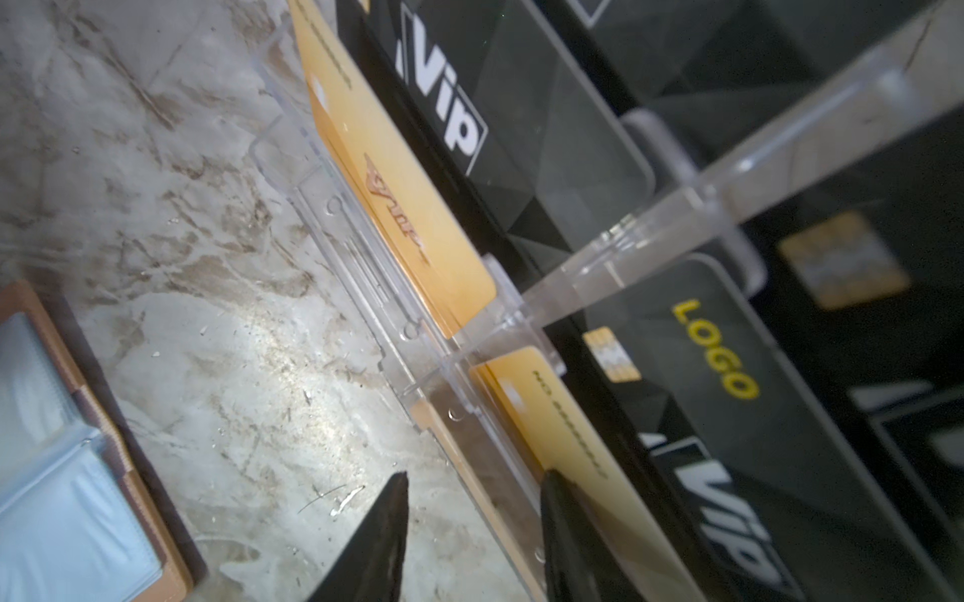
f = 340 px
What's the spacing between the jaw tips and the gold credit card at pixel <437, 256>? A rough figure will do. Close to 62 millimeters.
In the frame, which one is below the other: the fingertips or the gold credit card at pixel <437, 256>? In the frame, the fingertips are below the gold credit card at pixel <437, 256>.
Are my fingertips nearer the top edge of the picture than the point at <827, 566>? Yes.
